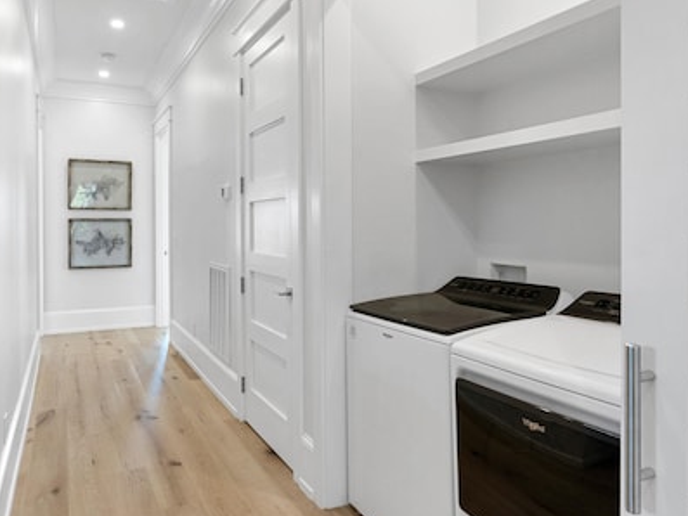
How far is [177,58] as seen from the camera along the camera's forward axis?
4.02m

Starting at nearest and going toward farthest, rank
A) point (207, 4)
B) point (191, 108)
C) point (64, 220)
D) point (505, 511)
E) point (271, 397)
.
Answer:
point (505, 511) → point (271, 397) → point (207, 4) → point (191, 108) → point (64, 220)

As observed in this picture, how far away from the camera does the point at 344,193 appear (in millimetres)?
2055

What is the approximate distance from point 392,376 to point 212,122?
2.33 meters

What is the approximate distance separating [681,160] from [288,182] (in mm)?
1669

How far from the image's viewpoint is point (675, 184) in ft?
2.79

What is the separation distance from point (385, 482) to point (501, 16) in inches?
79.6

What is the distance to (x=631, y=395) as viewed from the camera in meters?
0.88

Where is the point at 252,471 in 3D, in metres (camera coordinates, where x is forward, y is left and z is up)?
(2.37, 0.45, -1.01)

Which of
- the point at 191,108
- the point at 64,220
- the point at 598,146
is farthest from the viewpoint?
the point at 64,220

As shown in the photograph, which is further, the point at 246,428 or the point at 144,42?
the point at 144,42

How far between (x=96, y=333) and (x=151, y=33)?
10.2 ft

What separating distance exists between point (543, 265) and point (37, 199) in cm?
416

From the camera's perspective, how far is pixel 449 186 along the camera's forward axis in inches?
91.4

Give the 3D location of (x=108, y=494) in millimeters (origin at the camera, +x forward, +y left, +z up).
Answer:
(2090, 1028, -1024)

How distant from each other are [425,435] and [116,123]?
493cm

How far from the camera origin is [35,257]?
153 inches

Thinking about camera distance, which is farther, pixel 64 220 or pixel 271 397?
pixel 64 220

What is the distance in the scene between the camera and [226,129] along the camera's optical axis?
3.09 m

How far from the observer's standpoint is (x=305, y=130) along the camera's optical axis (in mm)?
2153

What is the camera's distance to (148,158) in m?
5.41

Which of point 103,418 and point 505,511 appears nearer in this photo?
point 505,511

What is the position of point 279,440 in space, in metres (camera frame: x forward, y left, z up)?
(2.51, 0.33, -0.91)
